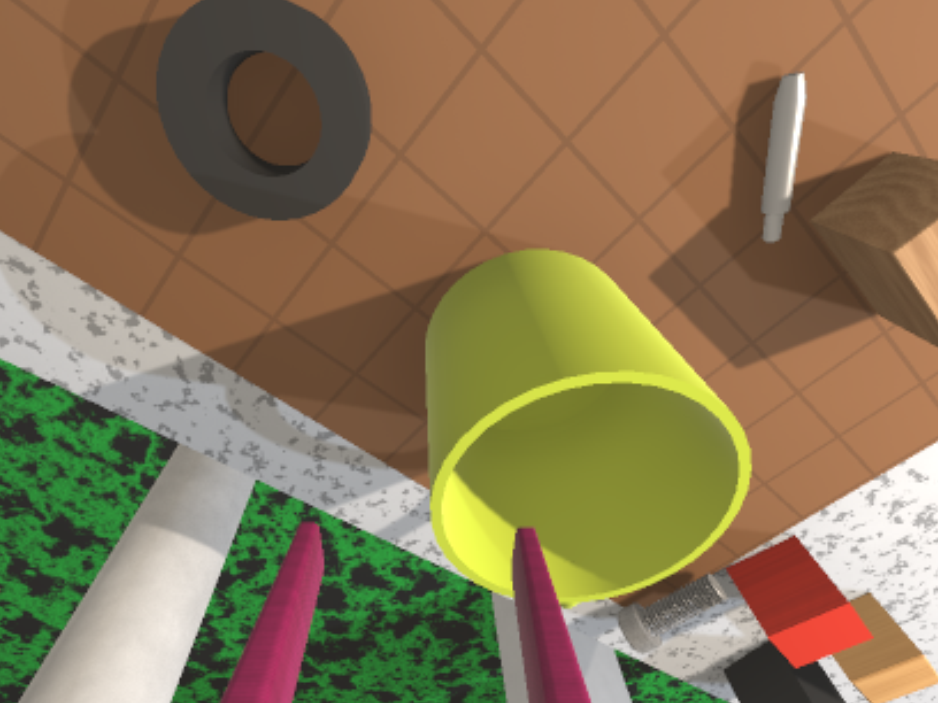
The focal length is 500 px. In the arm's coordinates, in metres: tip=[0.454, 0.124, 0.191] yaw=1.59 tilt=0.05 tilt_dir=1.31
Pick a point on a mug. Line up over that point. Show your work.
Mug: at (571, 451)
Going straight down, the gripper lands at: (416, 337)
Error right in the image ≈ 0.063 m
Error up in the image ≈ -0.041 m
Image right, in the arm's axes = (cos(yaw), sin(yaw)) = (cos(1.59), sin(1.59)) = (-0.019, 1.000)
Image up, in the arm's axes = (-sin(yaw), cos(yaw)) = (-1.000, -0.019)
Move = error right · image right + error up · image up = 0.063 · (-0.019, 1.000) + (-0.041) · (-1.000, -0.019) = (0.040, 0.064) m
Target = tip + move = (0.454, 0.124) + (0.040, 0.064) = (0.494, 0.188) m
Length of the move = √(0.040² + 0.064²) = 0.075 m
Lined up to begin with (within 0.02 m)? 0.075 ≥ 0.02, so no
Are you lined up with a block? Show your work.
Block: at (934, 249)
Going straight down, the gripper lands at: (416, 337)
Error right in the image ≈ 0.155 m
Error up in the image ≈ 0.049 m
Image right, in the arm's axes = (cos(yaw), sin(yaw)) = (cos(1.59), sin(1.59)) = (-0.019, 1.000)
Image up, in the arm's axes = (-sin(yaw), cos(yaw)) = (-1.000, -0.019)
Move = error right · image right + error up · image up = 0.155 · (-0.019, 1.000) + 0.049 · (-1.000, -0.019) = (-0.052, 0.154) m
Target = tip + move = (0.454, 0.124) + (-0.052, 0.154) = (0.402, 0.278) m
Length of the move = √((-0.052)² + 0.154²) = 0.163 m
Lined up (within 0.02 m)? 0.163 ≥ 0.02, so no
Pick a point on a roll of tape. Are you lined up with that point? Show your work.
Roll of tape: at (208, 118)
Going straight down, the gripper lands at: (416, 337)
Error right in the image ≈ -0.058 m
Error up in the image ≈ 0.079 m
Image right, in the arm's axes = (cos(yaw), sin(yaw)) = (cos(1.59), sin(1.59)) = (-0.019, 1.000)
Image up, in the arm's axes = (-sin(yaw), cos(yaw)) = (-1.000, -0.019)
Move = error right · image right + error up · image up = -0.058 · (-0.019, 1.000) + 0.079 · (-1.000, -0.019) = (-0.078, -0.060) m
Target = tip + move = (0.454, 0.124) + (-0.078, -0.060) = (0.376, 0.064) m
Length of the move = √((-0.078)² + (-0.060)²) = 0.098 m
Lined up (within 0.02 m)? 0.098 ≥ 0.02, so no
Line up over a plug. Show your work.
Plug: at (782, 152)
Going straight down, the gripper lands at: (416, 337)
Error right in the image ≈ 0.119 m
Error up in the image ≈ 0.071 m
Image right, in the arm's axes = (cos(yaw), sin(yaw)) = (cos(1.59), sin(1.59)) = (-0.019, 1.000)
Image up, in the arm's axes = (-sin(yaw), cos(yaw)) = (-1.000, -0.019)
Move = error right · image right + error up · image up = 0.119 · (-0.019, 1.000) + 0.071 · (-1.000, -0.019) = (-0.073, 0.118) m
Target = tip + move = (0.454, 0.124) + (-0.073, 0.118) = (0.381, 0.242) m
Length of the move = √((-0.073)² + 0.118²) = 0.139 m
Lined up to begin with (within 0.02 m)? 0.139 ≥ 0.02, so no
